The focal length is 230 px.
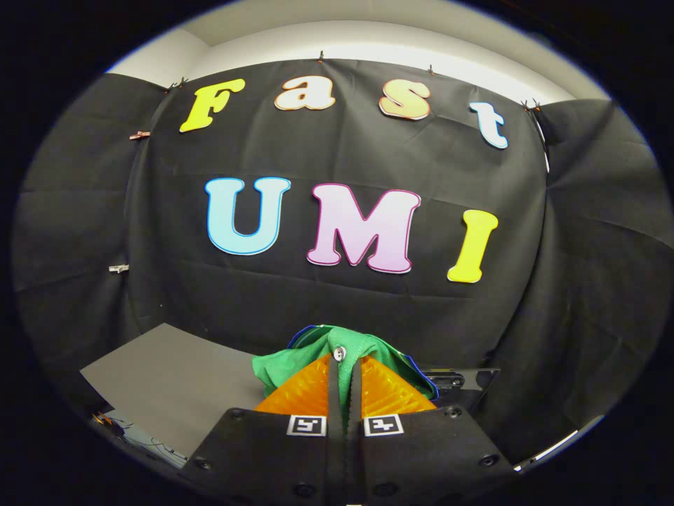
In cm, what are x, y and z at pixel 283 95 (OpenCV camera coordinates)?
(-21.2, -69.9, 66.9)

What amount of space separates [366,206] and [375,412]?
27.93 inches

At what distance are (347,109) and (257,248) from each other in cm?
65.7

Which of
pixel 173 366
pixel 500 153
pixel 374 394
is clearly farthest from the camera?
pixel 500 153

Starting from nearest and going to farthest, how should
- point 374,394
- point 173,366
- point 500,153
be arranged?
1. point 374,394
2. point 173,366
3. point 500,153

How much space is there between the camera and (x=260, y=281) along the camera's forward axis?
78.8cm

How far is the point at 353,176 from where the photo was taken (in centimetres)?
71.7

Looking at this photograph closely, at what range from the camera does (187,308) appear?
83.1 cm

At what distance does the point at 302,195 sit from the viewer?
736 mm

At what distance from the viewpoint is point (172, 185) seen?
2.426ft

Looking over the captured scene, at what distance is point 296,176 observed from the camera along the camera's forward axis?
72.5 centimetres

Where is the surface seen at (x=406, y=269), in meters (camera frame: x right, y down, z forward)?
(0.237, 0.063, 0.753)

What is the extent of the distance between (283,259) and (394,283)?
0.391 metres

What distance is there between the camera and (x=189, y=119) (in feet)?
2.226

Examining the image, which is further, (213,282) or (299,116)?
(213,282)

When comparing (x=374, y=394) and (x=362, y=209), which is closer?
(x=374, y=394)

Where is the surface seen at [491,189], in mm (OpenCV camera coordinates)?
(574, -282, 689)

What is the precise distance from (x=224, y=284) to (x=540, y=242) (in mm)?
1306

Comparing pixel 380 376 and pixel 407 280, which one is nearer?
pixel 380 376

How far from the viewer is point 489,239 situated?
0.717 metres

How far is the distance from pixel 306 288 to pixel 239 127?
74.8 cm

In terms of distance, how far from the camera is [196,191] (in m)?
0.742

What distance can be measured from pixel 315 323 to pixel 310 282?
0.182 meters
